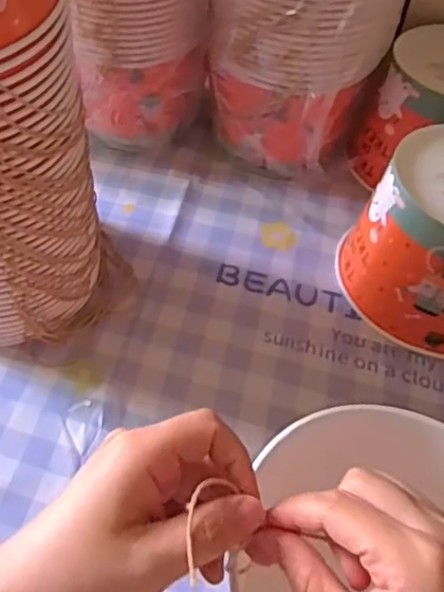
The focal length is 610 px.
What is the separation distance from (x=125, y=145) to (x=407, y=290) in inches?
12.96

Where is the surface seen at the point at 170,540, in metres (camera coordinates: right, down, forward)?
(-0.022, 0.093, 0.269)

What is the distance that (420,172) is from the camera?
1.654ft

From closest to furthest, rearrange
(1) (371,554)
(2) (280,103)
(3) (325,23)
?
(1) (371,554) → (3) (325,23) → (2) (280,103)

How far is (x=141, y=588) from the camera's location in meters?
0.268

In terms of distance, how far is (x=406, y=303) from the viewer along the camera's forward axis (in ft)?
1.753

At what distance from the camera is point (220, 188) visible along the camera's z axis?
655 mm

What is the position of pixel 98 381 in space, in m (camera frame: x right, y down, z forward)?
(-0.103, 0.065, 0.519)

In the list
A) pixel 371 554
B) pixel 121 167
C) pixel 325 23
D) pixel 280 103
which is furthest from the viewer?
pixel 121 167

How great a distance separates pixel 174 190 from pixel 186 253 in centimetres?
8.6

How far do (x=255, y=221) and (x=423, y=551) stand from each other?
0.415m

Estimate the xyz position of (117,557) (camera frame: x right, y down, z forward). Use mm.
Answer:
(-43, 99, 266)

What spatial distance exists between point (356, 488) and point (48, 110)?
268 millimetres

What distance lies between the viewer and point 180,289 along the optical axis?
0.574 meters

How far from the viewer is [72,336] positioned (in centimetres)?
53.4

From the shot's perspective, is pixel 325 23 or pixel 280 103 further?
pixel 280 103

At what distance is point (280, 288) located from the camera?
23.25 inches

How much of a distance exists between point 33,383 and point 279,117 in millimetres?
327

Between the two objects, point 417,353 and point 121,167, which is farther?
point 121,167

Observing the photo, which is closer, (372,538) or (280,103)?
(372,538)

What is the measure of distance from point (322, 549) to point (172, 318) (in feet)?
0.949

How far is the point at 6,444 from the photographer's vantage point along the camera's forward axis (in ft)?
1.593

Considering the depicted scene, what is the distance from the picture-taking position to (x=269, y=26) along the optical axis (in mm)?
489
